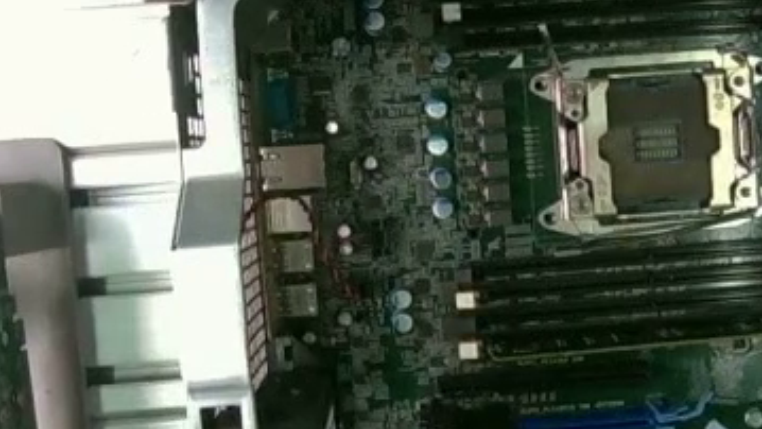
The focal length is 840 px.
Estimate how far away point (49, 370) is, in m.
0.367
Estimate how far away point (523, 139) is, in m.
0.351
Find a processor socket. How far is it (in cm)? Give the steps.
Location: (659, 149)
Opposite edges: (556, 149), (753, 136)
Size in the image = √((753 − 556)² + (149 − 136)²) = 197 px
Real size ≈ 8.4 cm
Distance = focal length × real size ÷ size in the image = 840 × 8.4 ÷ 197 = 35.8 cm
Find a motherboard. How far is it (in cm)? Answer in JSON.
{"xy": [639, 190], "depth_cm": 35.0}
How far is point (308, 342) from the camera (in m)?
0.346
